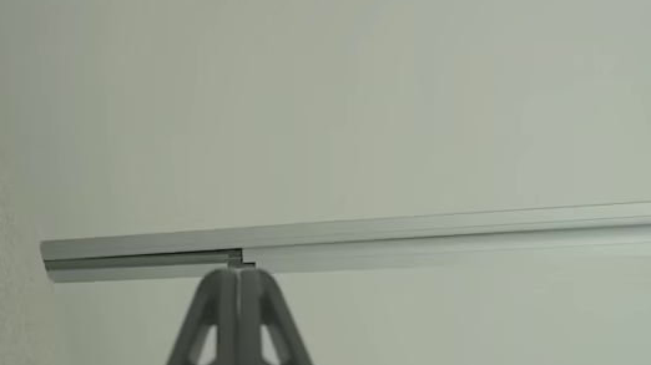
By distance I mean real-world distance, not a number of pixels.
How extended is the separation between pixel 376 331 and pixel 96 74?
0.466 m

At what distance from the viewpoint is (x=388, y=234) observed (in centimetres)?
75.0

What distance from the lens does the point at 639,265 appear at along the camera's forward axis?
78.3 cm

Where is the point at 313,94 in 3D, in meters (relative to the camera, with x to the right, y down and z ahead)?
(-0.015, -0.096, 0.685)

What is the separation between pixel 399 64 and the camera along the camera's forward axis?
0.680 metres

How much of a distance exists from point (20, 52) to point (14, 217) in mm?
358

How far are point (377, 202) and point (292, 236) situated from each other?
10.9cm

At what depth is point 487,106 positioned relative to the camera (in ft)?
2.305

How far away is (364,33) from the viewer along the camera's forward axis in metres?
0.667

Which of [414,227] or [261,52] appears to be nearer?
[261,52]

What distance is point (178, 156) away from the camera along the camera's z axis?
2.291 feet

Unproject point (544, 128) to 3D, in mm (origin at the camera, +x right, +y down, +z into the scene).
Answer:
(239, -57, 716)

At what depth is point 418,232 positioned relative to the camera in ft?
2.466

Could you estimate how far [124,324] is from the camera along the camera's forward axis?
77.2 cm

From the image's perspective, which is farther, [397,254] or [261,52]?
[397,254]

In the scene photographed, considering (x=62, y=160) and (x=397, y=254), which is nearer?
(x=62, y=160)

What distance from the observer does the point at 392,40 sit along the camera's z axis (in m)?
0.672

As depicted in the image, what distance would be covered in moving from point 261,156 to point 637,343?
1.793 feet

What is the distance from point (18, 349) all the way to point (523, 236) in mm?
596

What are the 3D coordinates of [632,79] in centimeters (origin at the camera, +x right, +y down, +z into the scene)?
(32.4, -10.8, 70.3)

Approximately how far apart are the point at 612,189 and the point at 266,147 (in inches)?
15.81
